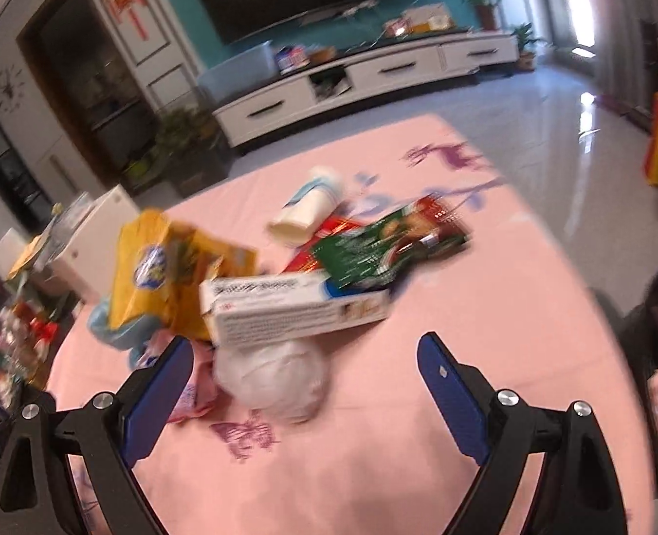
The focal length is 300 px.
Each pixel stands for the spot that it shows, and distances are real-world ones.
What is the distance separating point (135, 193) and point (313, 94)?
78.06 inches

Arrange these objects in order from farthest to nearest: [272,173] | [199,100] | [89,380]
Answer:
[199,100] > [272,173] > [89,380]

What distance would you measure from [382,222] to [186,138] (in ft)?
6.289

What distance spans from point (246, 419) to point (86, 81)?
3344 millimetres

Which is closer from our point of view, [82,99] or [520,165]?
[520,165]

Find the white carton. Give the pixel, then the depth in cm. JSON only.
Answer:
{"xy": [293, 304], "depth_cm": 18.0}

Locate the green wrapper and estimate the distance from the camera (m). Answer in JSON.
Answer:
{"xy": [385, 244], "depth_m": 0.237}

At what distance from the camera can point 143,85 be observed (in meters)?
1.553

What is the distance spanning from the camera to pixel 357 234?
24.8cm

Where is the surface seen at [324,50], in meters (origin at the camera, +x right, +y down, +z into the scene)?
(-0.005, -1.246, 1.401)

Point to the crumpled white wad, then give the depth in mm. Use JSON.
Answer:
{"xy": [271, 382], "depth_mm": 165}

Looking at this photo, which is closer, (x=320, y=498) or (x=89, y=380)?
(x=320, y=498)

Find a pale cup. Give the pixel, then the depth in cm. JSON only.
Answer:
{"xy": [312, 205], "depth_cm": 29.2}

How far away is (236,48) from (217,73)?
0.811ft

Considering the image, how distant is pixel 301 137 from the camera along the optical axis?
1.674m

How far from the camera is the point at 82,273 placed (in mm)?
349

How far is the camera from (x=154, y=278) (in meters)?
0.178

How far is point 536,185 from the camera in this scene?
0.800 metres

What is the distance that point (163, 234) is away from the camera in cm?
19.0

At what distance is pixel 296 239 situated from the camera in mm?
305

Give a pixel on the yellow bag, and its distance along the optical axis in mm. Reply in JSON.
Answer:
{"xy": [156, 275], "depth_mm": 180}

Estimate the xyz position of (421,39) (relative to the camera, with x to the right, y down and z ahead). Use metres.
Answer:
(0.567, -1.311, 1.314)
